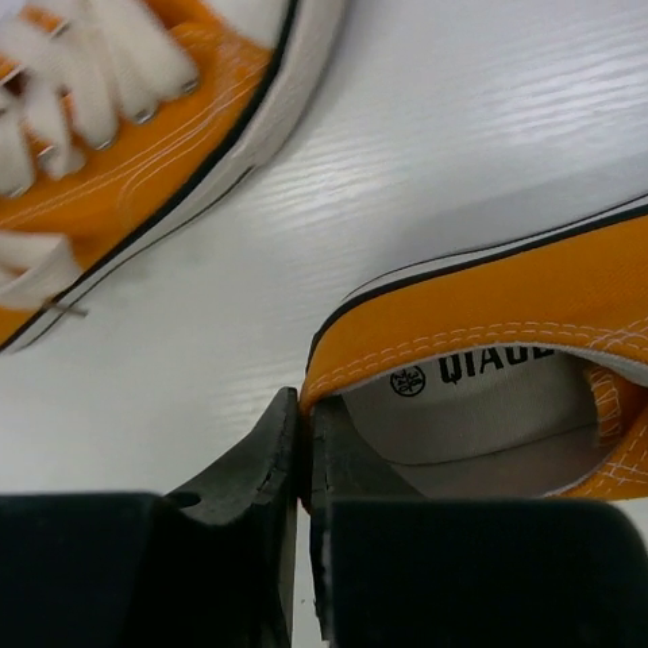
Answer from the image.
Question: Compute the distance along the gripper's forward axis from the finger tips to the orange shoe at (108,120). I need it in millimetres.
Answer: 66 millimetres along the approach axis.

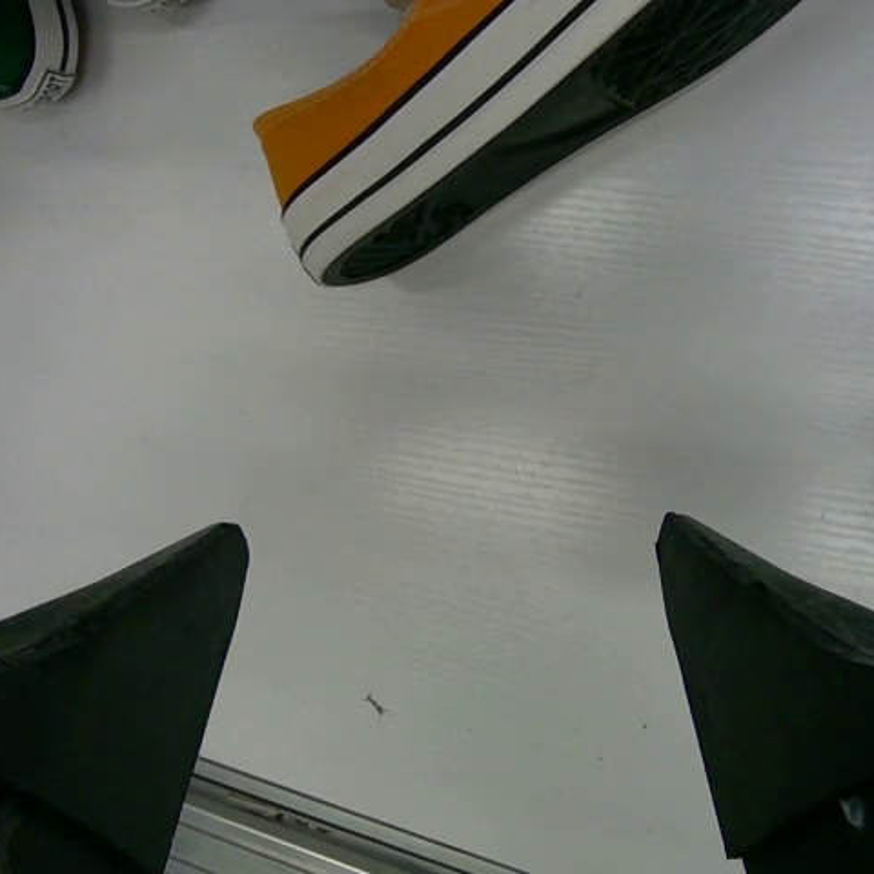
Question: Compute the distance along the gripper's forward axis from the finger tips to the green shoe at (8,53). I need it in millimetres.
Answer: 236 millimetres along the approach axis.

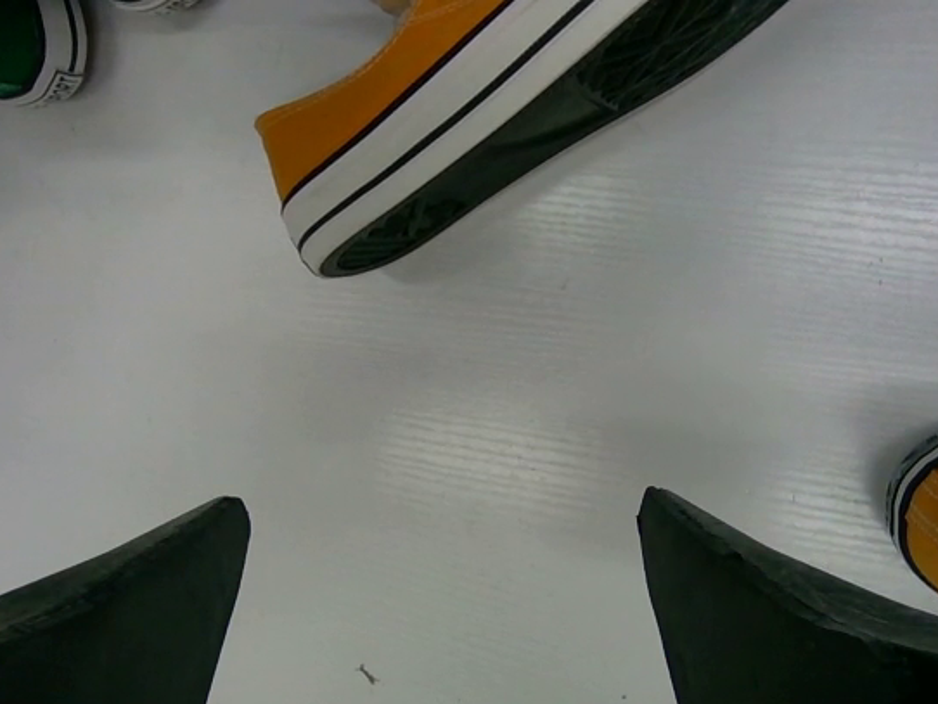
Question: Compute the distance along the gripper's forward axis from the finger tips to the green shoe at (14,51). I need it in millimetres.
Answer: 233 millimetres along the approach axis.

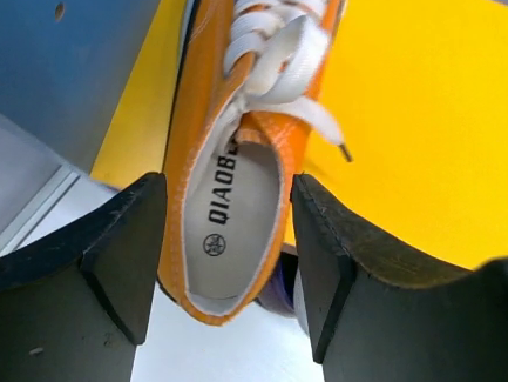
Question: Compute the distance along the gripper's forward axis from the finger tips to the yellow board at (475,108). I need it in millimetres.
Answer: 110 millimetres along the approach axis.

